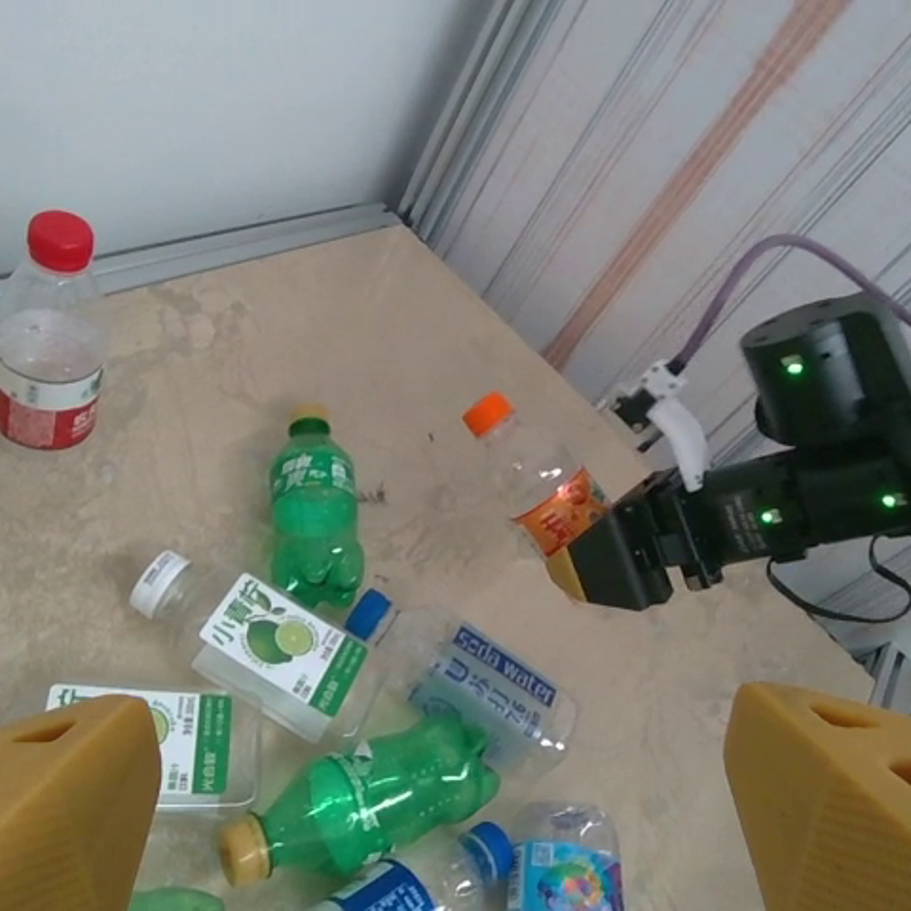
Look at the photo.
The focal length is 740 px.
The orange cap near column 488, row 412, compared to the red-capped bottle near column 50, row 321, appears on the right side in the image.
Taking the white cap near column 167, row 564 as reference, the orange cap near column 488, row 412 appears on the right side in the photo.
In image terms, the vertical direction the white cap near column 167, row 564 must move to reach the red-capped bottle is up.
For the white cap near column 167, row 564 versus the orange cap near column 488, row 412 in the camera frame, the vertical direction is down.
